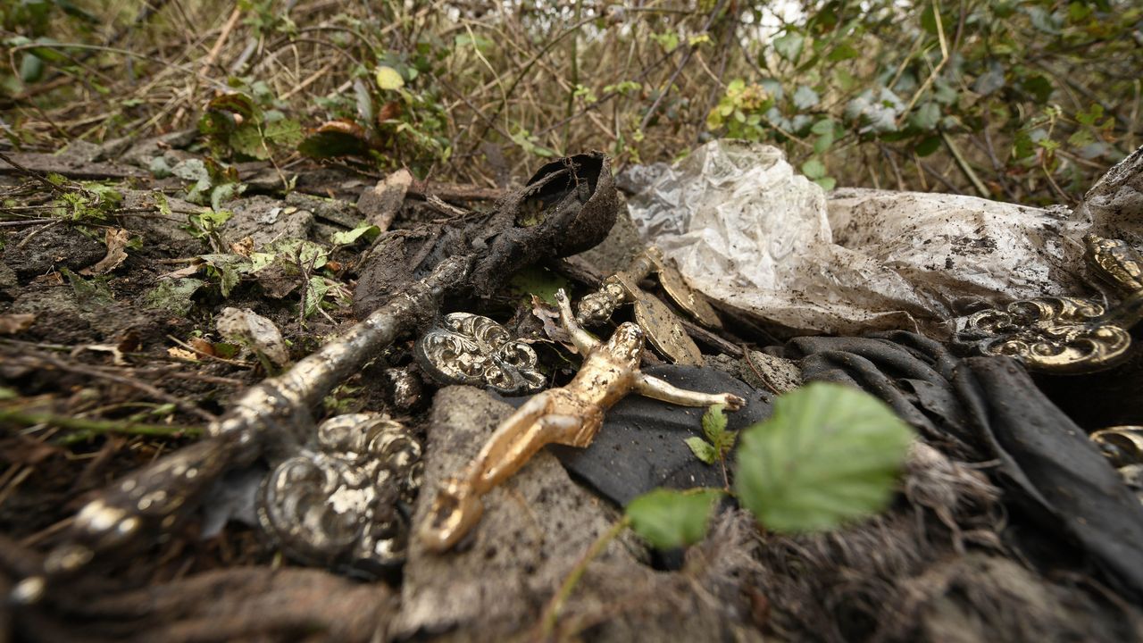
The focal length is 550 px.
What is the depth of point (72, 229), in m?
0.382
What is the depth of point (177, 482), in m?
0.221
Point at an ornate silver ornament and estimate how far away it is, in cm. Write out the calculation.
Position in the image: (344, 495)
Opposite edges: (282, 550), (411, 435)
Span in the image = sqrt((411 - 282)^2 + (550 - 435)^2) = 173 px
True span ≈ 8.0 cm
Distance = focal length * true span / span in the image = 550 * 8.0 / 173 = 25.4 cm
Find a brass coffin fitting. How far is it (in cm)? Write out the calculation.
Position in the image: (555, 422)
Opposite edges: (421, 528), (643, 349)
Span in the image = sqrt((643 - 421)^2 + (528 - 349)^2) = 285 px
True span ≈ 15.1 cm
Distance = focal length * true span / span in the image = 550 * 15.1 / 285 = 29.1 cm
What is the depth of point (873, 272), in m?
0.428
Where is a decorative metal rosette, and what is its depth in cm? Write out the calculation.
Position in the image: (1048, 334)
Opposite edges: (957, 328), (1130, 341)
Span in the image = sqrt((1130 - 957)^2 + (341 - 328)^2) = 173 px
True span ≈ 10.5 cm
Distance = focal length * true span / span in the image = 550 * 10.5 / 173 = 33.4 cm
